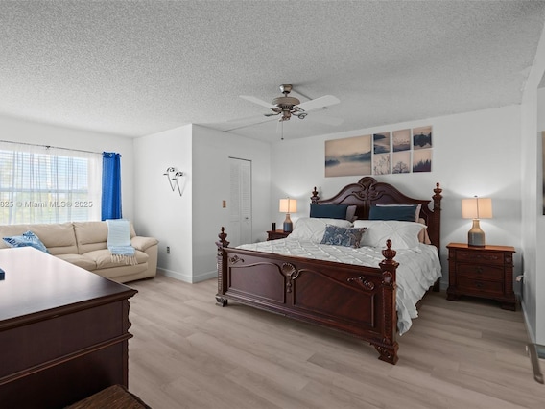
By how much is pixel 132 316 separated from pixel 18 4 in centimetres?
286

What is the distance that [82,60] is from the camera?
2.65 metres

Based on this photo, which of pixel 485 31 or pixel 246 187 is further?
pixel 246 187

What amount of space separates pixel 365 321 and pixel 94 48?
309 cm

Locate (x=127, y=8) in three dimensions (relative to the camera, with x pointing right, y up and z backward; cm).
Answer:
(-91, 122, -196)

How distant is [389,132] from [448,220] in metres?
1.55

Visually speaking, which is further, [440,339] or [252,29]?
[440,339]

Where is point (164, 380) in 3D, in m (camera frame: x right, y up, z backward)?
(-0.77, -1.25, -2.23)

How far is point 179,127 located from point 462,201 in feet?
13.7

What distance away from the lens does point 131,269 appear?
4702 millimetres

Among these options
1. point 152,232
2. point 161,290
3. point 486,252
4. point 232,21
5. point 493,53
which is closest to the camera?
point 232,21

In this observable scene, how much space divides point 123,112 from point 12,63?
147cm

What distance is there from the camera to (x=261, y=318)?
11.1 ft

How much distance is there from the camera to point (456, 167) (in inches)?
166

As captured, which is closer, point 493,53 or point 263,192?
point 493,53

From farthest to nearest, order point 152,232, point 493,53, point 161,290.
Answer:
point 152,232 → point 161,290 → point 493,53

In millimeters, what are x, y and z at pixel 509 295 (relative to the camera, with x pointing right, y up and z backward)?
(2691, -1028, -3504)

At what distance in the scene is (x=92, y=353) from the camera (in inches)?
50.7

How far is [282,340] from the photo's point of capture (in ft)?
9.31

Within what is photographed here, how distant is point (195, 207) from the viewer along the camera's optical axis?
481cm

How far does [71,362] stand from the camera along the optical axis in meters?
1.24

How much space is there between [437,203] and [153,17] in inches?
154

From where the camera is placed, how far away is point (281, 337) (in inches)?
114
